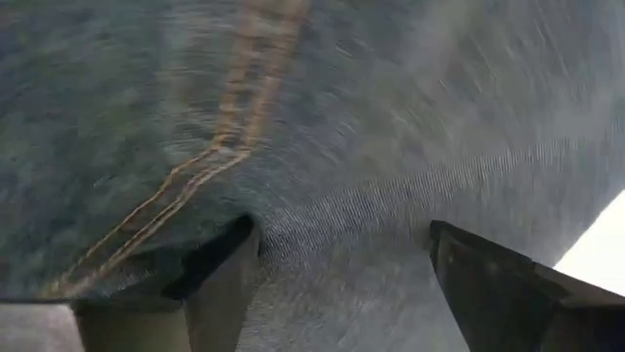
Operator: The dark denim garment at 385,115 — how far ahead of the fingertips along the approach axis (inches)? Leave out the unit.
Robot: 0.2
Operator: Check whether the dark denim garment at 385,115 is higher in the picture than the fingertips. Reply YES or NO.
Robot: YES.
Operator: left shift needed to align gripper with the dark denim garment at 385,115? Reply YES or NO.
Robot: NO.
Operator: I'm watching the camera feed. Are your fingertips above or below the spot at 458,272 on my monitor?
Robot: Above.
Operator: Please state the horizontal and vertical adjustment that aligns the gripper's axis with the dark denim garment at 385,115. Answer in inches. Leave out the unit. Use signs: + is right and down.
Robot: 0.5, -1.6
